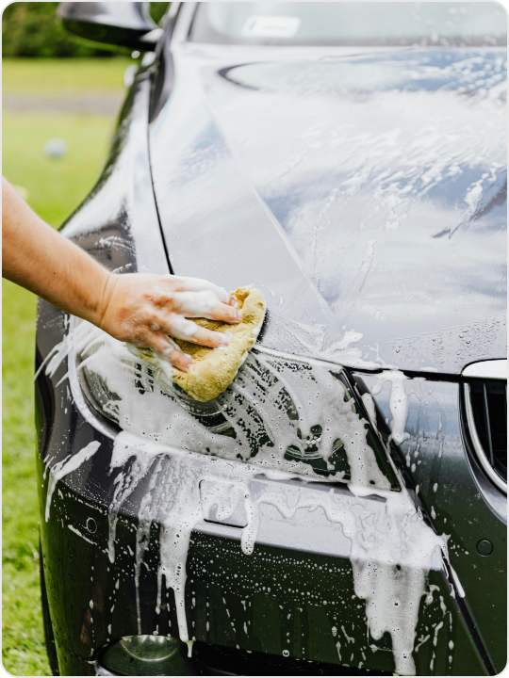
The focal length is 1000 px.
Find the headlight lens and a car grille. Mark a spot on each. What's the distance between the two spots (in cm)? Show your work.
Headlight lens: at (239, 415), depth ≈ 128.8 cm
Car grille: at (489, 422), depth ≈ 124.8 cm
Difference in the image plane ≈ 31.3 cm
Depth difference = 128.8 - 124.8 = 4.0 cm
Straight-line distance = √(difference in the image plane² + depth difference²) = √(31.3² + 4.0²) = 31.6 cm
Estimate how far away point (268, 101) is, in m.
1.689
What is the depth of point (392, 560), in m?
1.212
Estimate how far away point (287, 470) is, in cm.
127.1
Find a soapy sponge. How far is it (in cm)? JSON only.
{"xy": [216, 360], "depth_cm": 129.3}
